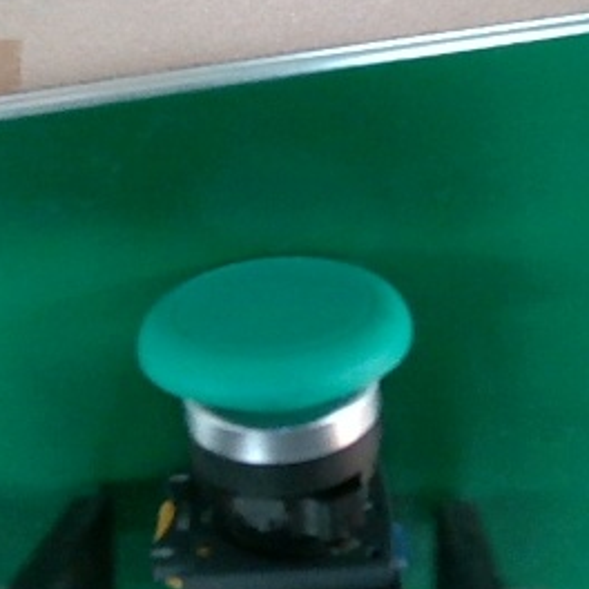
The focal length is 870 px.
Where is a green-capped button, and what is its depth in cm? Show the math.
Pixel: (268, 340)
Edge pixels: (139, 341), (409, 341)
Apparent size = 409 - 139 = 270 px
Physical size ~ 3.9 cm
Depth = focal length * physical size / apparent size = 870 * 3.9 / 270 = 12.6 cm
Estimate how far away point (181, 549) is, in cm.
12.7
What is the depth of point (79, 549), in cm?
13.9
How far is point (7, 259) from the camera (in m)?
0.136
